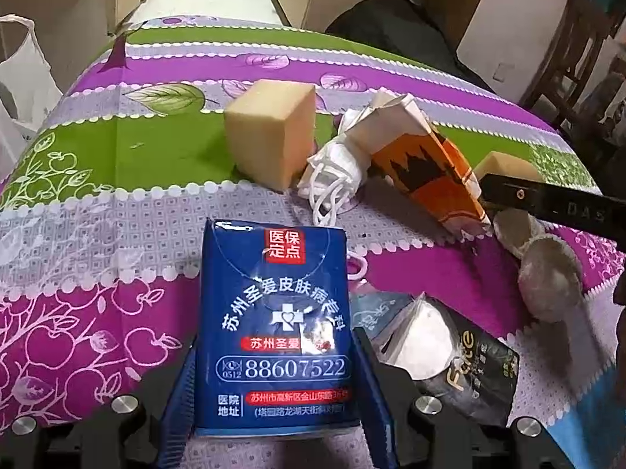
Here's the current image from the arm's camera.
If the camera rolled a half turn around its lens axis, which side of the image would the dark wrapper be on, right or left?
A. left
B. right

A.

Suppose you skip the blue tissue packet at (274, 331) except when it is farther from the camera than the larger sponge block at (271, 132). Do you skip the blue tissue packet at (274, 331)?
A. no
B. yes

B.

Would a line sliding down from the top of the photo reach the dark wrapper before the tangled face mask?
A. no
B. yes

A.

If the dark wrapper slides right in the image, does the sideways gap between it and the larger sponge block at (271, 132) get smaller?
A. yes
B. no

B.

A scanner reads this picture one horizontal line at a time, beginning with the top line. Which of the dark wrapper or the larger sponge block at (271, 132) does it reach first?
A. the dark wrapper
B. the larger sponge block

B.

